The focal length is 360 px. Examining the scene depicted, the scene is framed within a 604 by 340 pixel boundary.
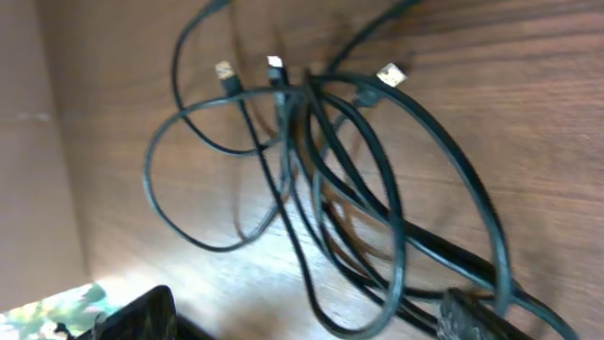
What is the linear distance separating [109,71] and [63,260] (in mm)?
535

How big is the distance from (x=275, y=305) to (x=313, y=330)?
52 mm

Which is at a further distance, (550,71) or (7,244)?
(7,244)

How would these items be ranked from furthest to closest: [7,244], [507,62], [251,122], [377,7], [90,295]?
[90,295], [7,244], [251,122], [377,7], [507,62]

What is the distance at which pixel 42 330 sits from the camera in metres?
2.18

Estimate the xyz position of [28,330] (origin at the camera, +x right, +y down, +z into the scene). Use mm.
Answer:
(-1621, 951, 2137)

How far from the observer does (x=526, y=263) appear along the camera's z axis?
7.68 inches

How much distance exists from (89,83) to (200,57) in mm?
373

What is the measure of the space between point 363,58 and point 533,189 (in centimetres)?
13.1

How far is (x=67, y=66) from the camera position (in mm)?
710

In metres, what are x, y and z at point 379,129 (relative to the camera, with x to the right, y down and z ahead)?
(0.053, -0.027, 0.247)

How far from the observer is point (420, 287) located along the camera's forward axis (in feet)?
0.80

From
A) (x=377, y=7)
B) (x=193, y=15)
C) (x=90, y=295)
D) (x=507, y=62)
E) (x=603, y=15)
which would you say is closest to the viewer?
(x=603, y=15)

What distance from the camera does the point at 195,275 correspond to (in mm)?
479

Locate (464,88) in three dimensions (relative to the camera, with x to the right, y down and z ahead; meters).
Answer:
(0.092, -0.046, 0.205)

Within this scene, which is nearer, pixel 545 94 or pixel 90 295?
pixel 545 94

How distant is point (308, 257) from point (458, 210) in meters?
0.14

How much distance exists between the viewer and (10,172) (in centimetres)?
77.8

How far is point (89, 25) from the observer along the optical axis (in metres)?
0.60

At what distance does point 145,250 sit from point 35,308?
217.6cm

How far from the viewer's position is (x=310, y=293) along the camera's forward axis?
0.31 meters

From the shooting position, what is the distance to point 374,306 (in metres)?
0.27

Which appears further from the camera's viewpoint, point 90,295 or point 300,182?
point 90,295
